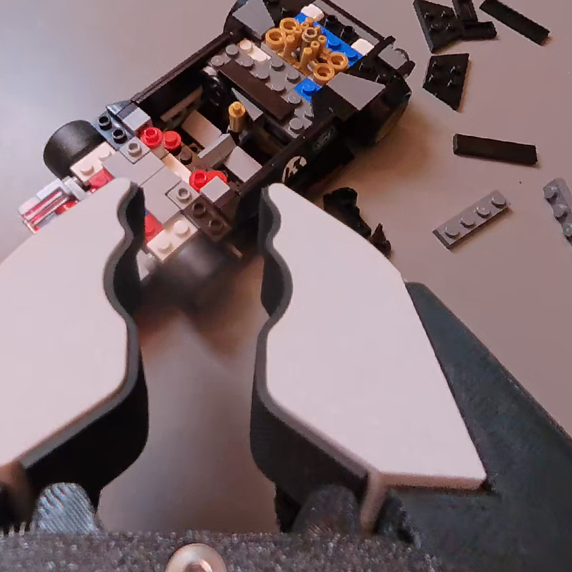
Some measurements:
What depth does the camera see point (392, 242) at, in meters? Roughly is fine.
approx. 0.20 m
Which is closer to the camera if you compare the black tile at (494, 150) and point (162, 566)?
point (162, 566)
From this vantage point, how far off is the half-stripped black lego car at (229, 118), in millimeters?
approx. 190 mm
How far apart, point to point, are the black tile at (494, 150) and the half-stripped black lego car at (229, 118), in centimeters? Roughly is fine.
approx. 11 cm
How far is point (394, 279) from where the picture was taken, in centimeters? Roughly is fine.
approx. 10 cm
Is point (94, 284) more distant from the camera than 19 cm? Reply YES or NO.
NO
